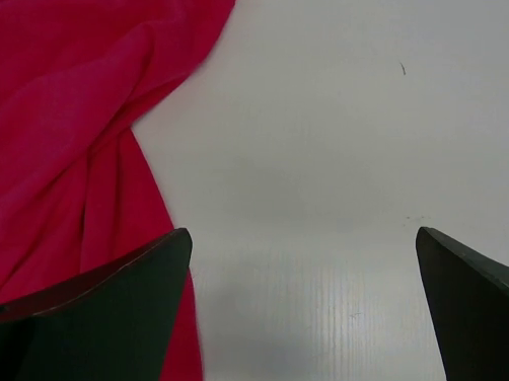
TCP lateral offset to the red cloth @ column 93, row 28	17.2 centimeters to the left
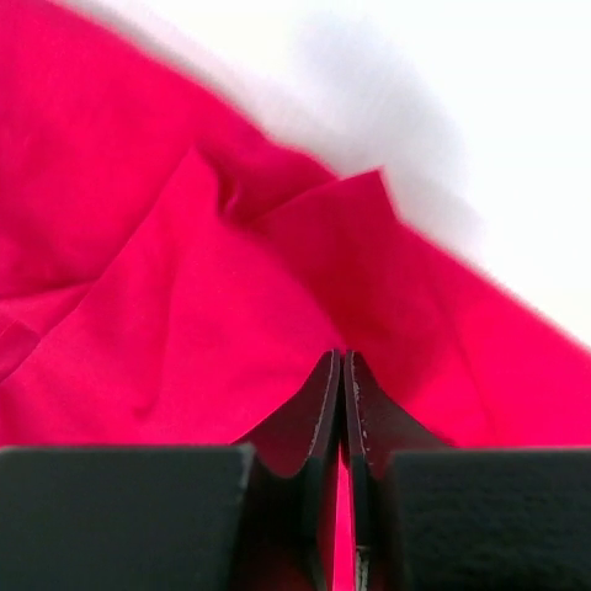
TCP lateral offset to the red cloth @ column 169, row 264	6.8 centimeters to the left
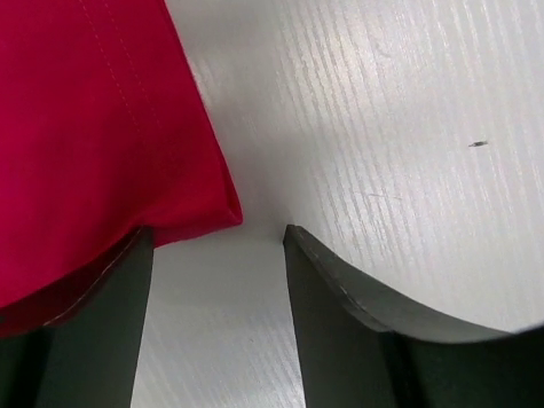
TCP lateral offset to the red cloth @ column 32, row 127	5.9 centimeters to the left
